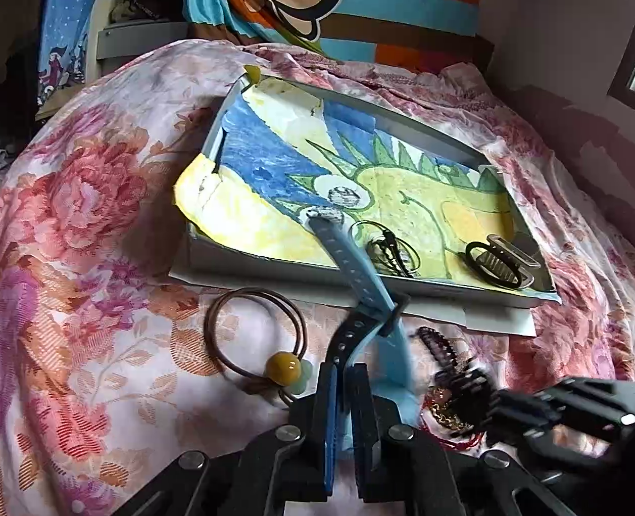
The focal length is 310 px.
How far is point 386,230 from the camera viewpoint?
0.811ft

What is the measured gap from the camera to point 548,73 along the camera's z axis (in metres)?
1.030

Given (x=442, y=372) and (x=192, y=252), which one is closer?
(x=192, y=252)

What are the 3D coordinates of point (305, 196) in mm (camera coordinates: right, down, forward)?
(-10, -52, 260)

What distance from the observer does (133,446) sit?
4.14 inches

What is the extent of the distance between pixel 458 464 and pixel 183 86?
0.414 metres

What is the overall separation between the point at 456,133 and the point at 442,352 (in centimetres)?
74.9

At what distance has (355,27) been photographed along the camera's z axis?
1187 mm

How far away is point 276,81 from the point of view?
0.316 meters

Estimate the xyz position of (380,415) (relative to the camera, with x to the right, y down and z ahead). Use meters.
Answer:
(0.018, 0.046, 0.081)

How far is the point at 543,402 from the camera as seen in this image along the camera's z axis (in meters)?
0.115

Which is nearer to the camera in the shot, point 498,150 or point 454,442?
point 454,442

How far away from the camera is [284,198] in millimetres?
249

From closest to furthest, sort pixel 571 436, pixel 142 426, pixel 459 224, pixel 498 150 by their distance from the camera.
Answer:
pixel 142 426, pixel 571 436, pixel 459 224, pixel 498 150

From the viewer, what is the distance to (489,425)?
0.407 feet

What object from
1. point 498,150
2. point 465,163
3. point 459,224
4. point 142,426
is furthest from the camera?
point 498,150

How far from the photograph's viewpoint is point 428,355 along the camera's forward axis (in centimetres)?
20.4

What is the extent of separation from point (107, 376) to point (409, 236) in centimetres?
25.4

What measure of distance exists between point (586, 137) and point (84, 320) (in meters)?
1.556

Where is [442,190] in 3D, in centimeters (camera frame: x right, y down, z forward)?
(14.8, -8.4, 34.6)

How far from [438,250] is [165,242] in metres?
0.232

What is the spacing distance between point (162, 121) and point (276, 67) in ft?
0.913

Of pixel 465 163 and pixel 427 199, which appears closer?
pixel 427 199
